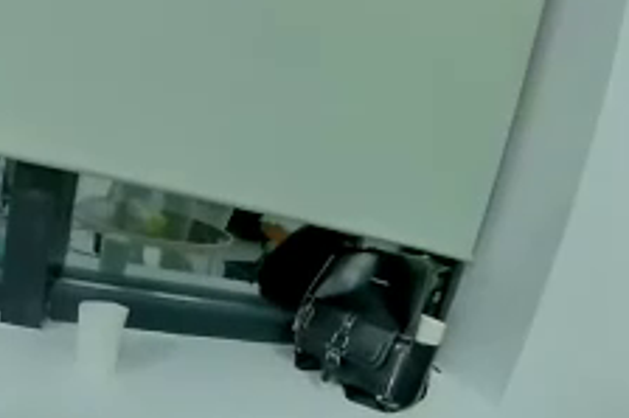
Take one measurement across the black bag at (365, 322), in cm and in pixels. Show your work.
Actual size: about 27.0 cm
Opposite edges: (302, 305), (437, 343)
Apparent size = sqrt((437 - 302)^2 + (343 - 305)^2) = 140 px
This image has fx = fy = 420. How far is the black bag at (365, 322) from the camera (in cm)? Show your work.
Distance = focal length * actual size / apparent size = 420 * 27.0 / 140 = 81.0 cm
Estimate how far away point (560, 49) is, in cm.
87.6
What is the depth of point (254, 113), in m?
0.663
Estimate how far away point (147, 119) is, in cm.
58.7
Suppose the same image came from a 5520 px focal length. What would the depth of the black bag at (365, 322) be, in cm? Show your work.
Distance = focal length * actual size / apparent size = 5520 * 27.0 / 140 = 1064.6 cm
